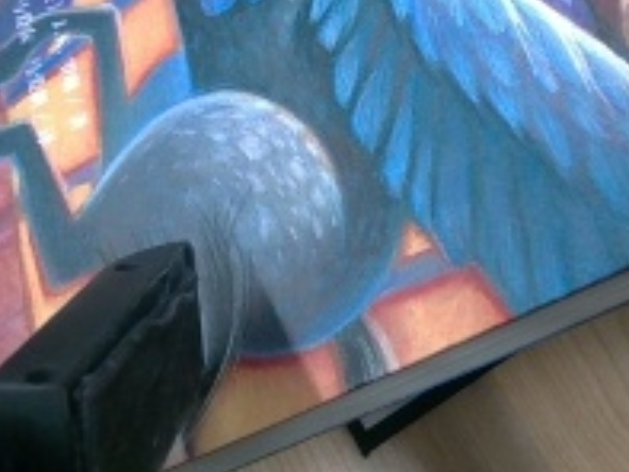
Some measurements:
| farther one between the colourful illustrated paperback book at 356,87 and point 553,224 | The colourful illustrated paperback book at 356,87 |
| farther one between point 33,46 and point 474,173 | Point 33,46 |
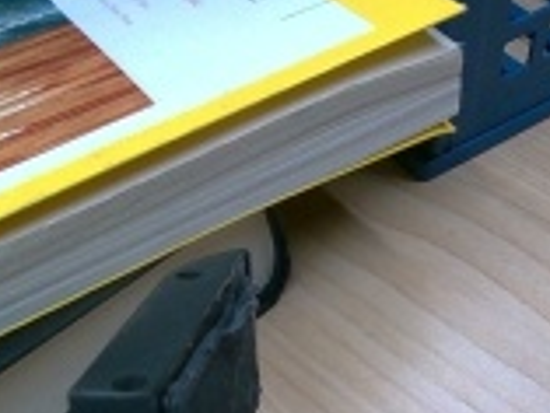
| farther one between point 155,232 and point 541,355 | Point 541,355 |
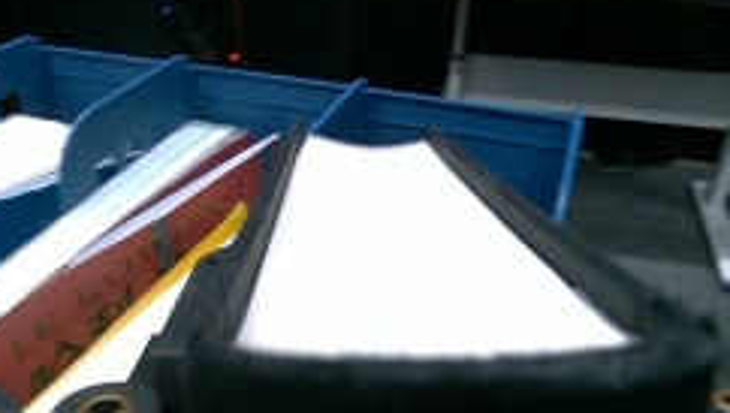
| farther one between the blue file rack at 131,110 and the red book at 101,302 | The blue file rack |
